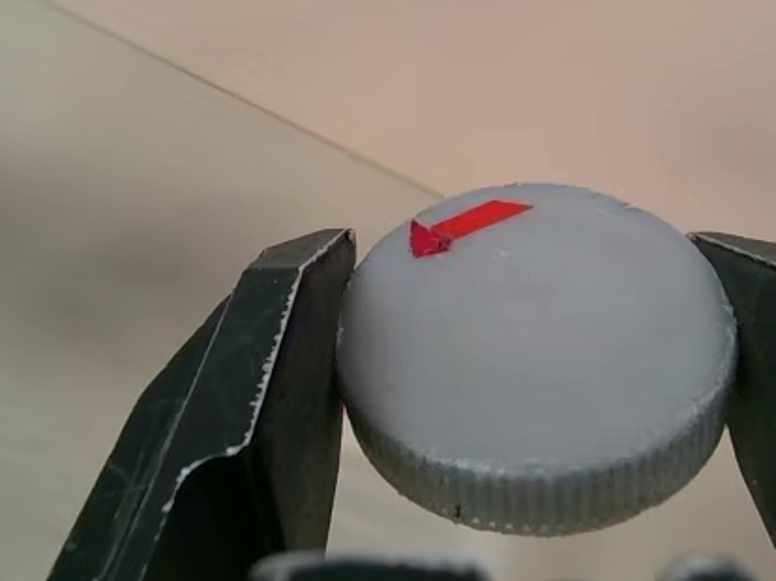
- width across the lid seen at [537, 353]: 4 centimeters
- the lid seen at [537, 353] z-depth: 8 centimeters
